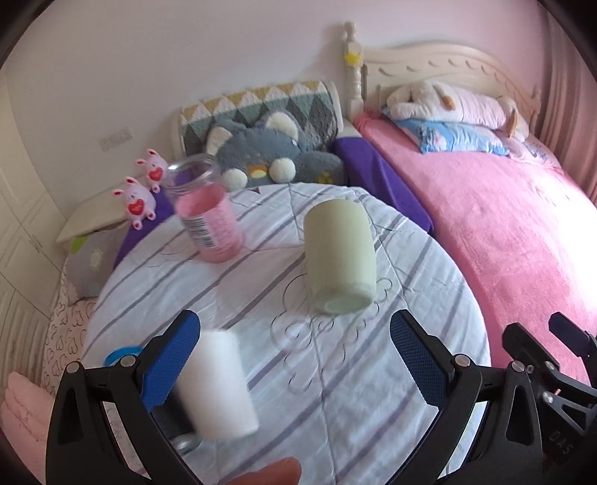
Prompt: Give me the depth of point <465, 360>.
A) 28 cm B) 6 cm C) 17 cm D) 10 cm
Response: B

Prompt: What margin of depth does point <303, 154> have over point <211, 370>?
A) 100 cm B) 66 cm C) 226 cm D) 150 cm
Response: B

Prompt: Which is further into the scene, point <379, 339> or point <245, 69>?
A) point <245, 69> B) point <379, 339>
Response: A

